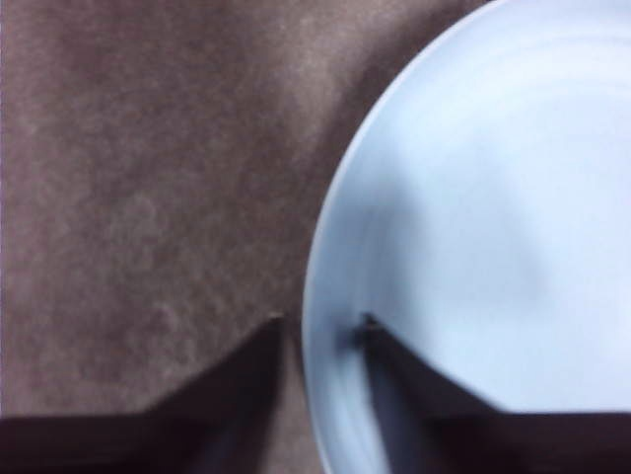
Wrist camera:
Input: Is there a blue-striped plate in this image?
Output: No.
Input: Point to the plate.
Output: (473, 227)
